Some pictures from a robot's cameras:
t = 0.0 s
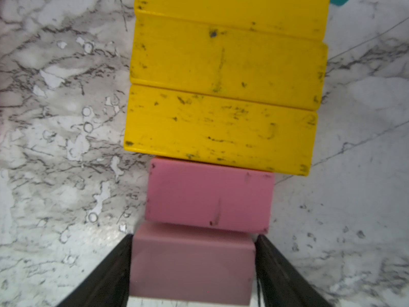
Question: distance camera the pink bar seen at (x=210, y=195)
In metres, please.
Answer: 0.083 m.

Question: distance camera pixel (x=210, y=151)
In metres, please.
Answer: 0.081 m.

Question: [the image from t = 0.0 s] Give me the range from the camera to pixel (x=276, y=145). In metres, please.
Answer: 0.083 m.

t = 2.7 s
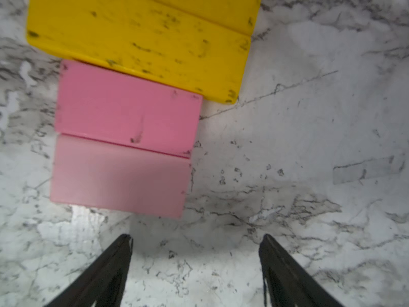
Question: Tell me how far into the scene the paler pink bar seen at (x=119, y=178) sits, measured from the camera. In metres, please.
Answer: 0.079 m.

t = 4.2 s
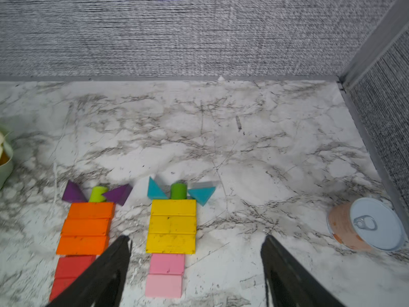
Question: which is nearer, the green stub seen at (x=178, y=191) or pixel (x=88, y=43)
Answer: The green stub seen at (x=178, y=191).

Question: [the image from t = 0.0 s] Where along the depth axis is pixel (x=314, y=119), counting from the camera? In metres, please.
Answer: 0.083 m.

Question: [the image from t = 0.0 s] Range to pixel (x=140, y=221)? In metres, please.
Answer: 0.097 m.

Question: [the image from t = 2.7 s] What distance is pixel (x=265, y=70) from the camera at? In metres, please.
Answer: 0.099 m.

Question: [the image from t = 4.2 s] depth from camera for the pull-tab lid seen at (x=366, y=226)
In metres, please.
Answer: 0.288 m.

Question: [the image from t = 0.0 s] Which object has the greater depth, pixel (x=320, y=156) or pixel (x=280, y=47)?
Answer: Pixel (x=320, y=156).

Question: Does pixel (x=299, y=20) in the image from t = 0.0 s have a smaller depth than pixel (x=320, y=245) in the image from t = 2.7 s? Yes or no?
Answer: Yes.

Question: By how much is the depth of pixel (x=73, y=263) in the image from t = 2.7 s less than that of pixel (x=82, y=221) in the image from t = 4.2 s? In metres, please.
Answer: 0.236 m.

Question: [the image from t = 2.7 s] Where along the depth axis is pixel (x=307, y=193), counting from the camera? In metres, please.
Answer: 0.118 m.

